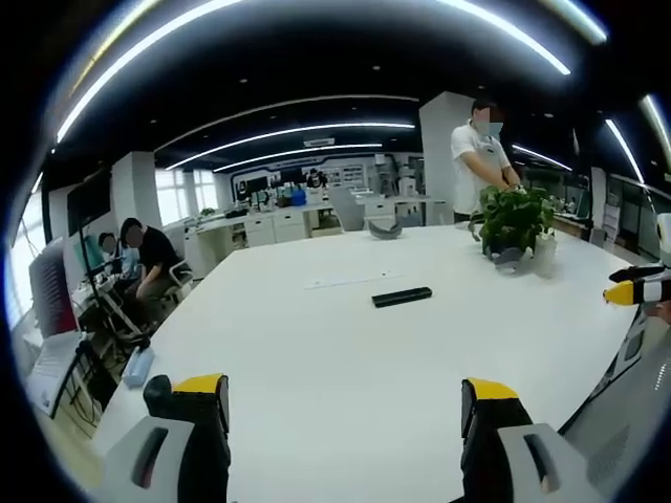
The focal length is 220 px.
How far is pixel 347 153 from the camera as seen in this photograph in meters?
4.762

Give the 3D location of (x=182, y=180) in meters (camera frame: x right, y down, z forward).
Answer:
(-3.731, -1.995, 3.744)

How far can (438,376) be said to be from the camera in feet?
0.963

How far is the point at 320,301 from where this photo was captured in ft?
1.826

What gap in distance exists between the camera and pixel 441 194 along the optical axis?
9.418 ft

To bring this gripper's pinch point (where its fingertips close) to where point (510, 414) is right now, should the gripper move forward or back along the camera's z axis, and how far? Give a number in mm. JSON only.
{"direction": "back", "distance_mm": 69}

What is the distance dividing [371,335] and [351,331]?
0.042m

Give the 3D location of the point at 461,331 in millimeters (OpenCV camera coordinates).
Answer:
(228, 125, 381)

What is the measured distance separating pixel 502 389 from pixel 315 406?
0.267 m

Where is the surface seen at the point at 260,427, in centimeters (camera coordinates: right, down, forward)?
(-11.8, 21.9, 23.0)

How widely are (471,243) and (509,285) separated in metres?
0.421

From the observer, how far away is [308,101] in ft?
9.400

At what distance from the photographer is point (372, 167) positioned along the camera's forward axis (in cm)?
466.0

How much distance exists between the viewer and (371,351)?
1.218ft

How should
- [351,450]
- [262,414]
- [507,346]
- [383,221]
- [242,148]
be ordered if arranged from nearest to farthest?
1. [351,450]
2. [262,414]
3. [507,346]
4. [383,221]
5. [242,148]

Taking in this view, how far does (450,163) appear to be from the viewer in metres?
2.484

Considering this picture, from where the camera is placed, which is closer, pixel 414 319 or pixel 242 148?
pixel 414 319

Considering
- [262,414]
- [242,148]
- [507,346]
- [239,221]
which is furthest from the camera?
[242,148]

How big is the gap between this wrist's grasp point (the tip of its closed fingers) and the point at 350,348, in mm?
277

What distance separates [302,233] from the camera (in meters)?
2.689

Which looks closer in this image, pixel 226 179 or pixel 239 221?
pixel 239 221

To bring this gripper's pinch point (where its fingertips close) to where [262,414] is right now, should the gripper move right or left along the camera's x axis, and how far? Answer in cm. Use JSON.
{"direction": "left", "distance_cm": 11.8}

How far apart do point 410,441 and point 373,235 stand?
935mm

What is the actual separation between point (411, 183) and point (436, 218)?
693 mm

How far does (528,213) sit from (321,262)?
79.0 centimetres

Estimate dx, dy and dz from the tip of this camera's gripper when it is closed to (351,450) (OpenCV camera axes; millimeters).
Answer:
(9, 168, 75)

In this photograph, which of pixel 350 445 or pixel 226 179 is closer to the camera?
pixel 350 445
